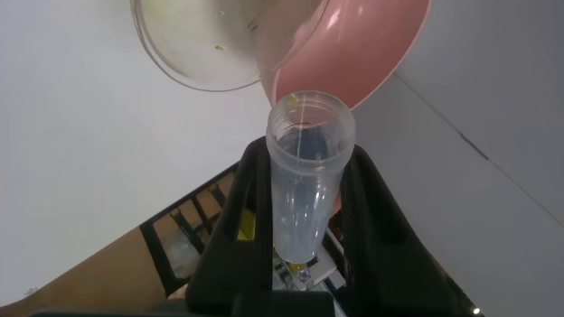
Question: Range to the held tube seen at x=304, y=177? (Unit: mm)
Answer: Depth: 108 mm.

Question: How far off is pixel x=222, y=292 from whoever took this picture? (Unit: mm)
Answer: It's 67 mm away.

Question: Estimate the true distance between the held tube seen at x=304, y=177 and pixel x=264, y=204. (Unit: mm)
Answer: 22 mm

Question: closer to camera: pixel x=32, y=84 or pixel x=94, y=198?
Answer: Pixel x=32, y=84 is closest.

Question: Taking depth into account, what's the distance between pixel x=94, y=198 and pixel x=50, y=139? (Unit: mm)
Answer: Around 98 mm, point to point.

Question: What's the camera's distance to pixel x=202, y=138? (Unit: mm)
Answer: It's roughly 326 mm from the lens.

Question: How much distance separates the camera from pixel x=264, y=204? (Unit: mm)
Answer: Around 93 mm.

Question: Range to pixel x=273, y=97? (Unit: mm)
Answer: That's 203 mm.

